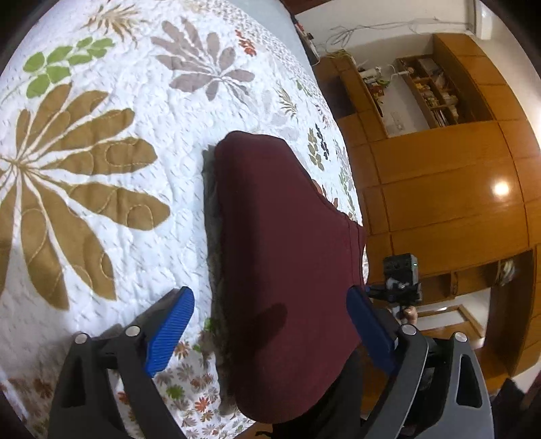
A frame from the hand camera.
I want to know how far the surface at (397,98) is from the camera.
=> 70.5 in.
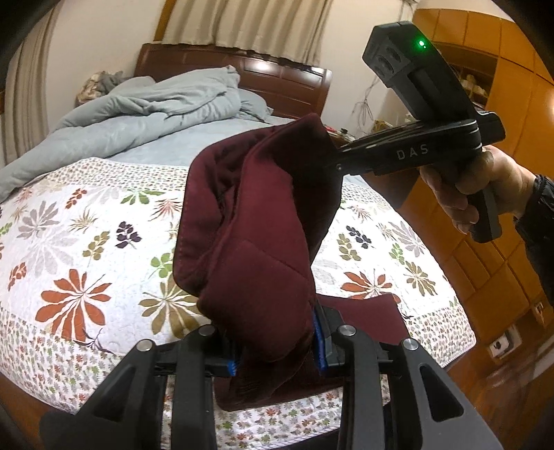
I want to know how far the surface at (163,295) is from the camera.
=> 12.6 in.
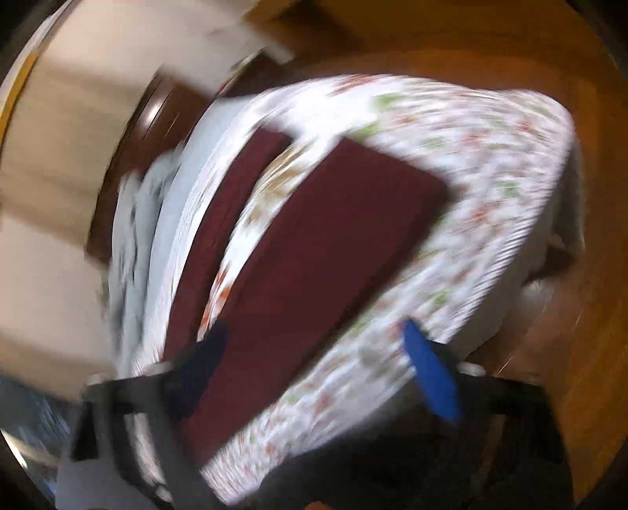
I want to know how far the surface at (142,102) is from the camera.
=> 51.2 in.
